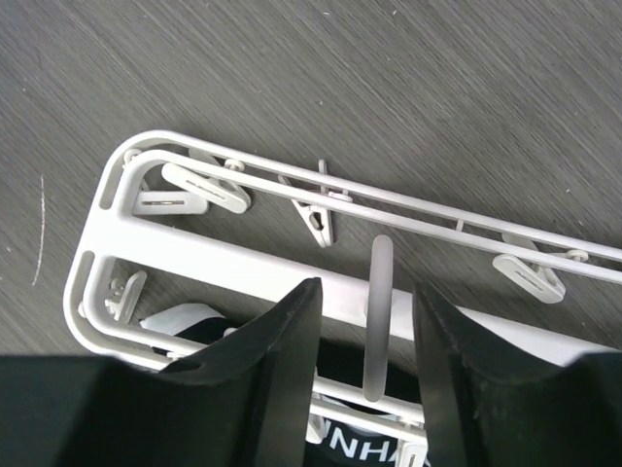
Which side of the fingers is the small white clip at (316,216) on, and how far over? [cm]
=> 3.3 left
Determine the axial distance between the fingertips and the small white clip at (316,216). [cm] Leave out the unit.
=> 10.1
